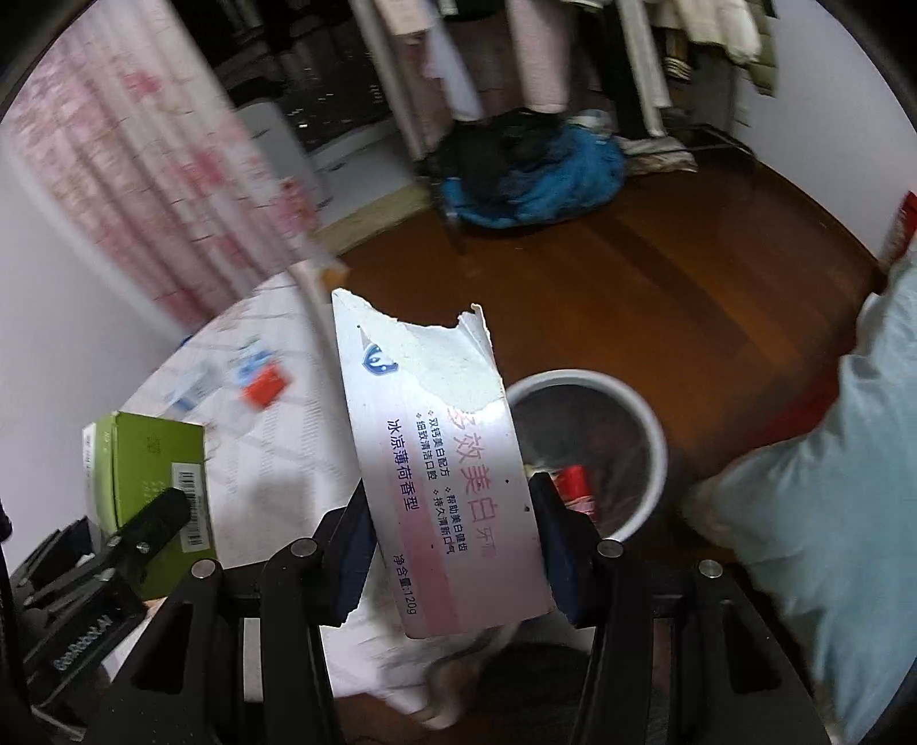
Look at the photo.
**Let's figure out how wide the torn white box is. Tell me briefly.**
It's about 4.8cm across.

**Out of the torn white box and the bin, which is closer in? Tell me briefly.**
Should be the torn white box.

